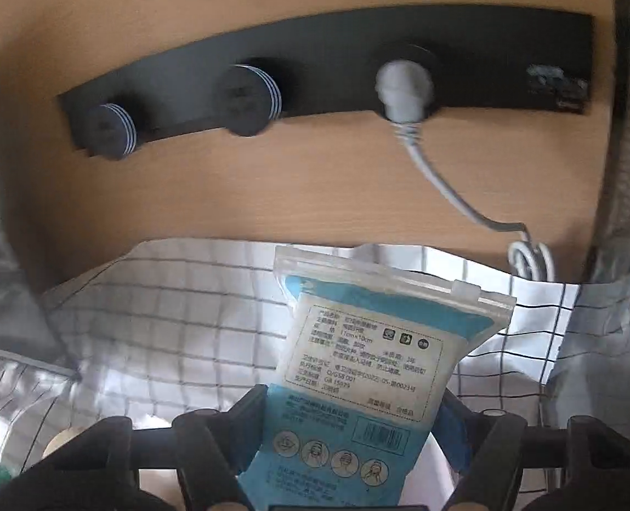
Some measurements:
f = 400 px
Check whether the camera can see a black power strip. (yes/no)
yes
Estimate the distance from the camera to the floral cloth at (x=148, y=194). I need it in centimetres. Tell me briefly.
I don't see any floral cloth in this image.
